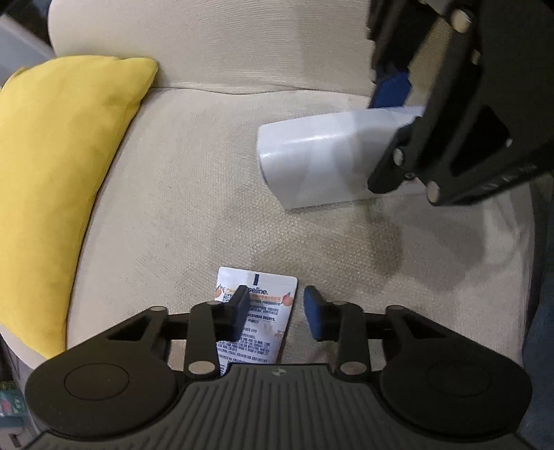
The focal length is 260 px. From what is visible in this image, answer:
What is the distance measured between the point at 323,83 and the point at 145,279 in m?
0.23

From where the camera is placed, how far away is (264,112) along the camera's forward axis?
0.20 m

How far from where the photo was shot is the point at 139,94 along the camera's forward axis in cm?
23.3

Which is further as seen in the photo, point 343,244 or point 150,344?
point 343,244

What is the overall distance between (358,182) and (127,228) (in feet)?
0.67

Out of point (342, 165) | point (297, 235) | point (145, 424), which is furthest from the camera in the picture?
point (297, 235)

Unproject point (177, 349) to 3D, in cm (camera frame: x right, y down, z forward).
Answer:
(-7.5, 8.7, 15.7)

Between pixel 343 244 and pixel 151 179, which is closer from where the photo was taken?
pixel 343 244

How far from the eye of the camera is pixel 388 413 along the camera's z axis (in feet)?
0.14

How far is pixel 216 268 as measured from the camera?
17.0 centimetres

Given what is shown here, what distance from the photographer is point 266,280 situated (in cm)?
15.5

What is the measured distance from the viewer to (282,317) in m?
0.14

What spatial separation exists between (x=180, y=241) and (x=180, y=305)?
0.05 metres

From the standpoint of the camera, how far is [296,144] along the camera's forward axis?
4.59 inches

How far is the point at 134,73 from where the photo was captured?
8.57 inches

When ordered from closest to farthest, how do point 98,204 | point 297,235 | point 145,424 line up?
1. point 145,424
2. point 297,235
3. point 98,204

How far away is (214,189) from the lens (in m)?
0.19

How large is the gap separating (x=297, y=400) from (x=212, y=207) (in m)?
0.16

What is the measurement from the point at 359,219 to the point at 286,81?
144 millimetres

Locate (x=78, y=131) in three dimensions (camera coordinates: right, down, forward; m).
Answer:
(-0.224, -0.108, 0.195)

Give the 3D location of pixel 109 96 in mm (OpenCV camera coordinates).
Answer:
(-199, -153, 212)

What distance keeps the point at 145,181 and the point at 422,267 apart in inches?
9.55
